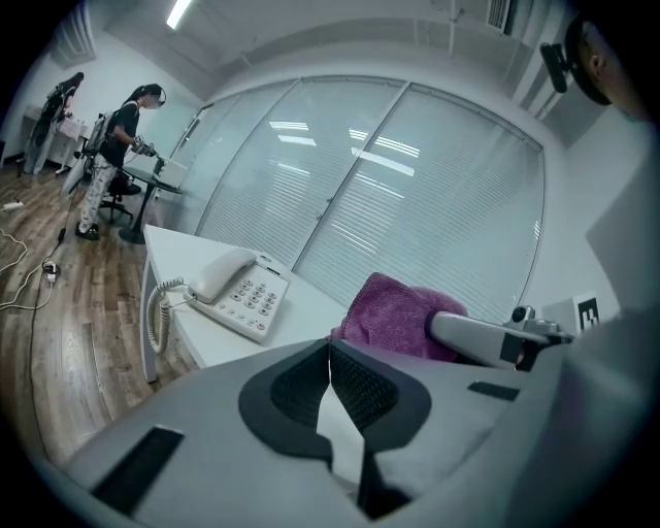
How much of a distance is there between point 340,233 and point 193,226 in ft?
4.744

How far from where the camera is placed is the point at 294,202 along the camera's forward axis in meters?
0.865

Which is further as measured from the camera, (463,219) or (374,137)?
(374,137)

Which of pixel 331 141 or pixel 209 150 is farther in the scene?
pixel 209 150

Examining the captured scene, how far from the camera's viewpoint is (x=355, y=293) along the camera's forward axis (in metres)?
0.720

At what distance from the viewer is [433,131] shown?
655 millimetres

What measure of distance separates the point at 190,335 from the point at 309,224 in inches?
28.50

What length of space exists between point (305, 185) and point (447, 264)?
2.769ft

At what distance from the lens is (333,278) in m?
0.763

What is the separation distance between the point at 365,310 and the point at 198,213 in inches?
68.19

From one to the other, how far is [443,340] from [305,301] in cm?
48.6

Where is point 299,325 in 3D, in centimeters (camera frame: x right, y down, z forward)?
(-7.4, 16.0, 37.4)

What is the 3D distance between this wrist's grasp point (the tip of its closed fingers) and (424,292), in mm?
82

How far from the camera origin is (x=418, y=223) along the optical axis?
65.9 cm

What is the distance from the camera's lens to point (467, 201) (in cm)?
58.9

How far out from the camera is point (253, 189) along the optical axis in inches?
39.06

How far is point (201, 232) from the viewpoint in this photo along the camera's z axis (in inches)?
45.85

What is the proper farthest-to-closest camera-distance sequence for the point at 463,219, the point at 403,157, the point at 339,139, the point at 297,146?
the point at 297,146
the point at 339,139
the point at 403,157
the point at 463,219

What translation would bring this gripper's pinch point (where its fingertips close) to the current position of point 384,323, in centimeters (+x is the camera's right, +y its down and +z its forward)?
(3.8, -0.2, 1.2)

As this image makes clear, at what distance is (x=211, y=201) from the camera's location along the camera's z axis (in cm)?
115.2

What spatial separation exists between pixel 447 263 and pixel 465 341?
26.89 inches

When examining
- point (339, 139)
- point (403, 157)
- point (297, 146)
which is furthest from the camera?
point (297, 146)

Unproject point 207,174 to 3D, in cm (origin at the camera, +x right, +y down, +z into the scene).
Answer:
(-123.9, -89.4, 124.5)

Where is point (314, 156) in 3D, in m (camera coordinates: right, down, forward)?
(-0.092, -0.657, 0.863)

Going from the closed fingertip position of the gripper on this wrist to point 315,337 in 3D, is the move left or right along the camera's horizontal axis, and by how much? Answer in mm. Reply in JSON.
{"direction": "left", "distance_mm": 42}

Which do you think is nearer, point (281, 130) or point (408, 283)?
point (408, 283)

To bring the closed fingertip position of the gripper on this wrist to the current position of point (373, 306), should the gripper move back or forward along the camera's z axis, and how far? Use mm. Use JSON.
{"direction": "forward", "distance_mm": 21}
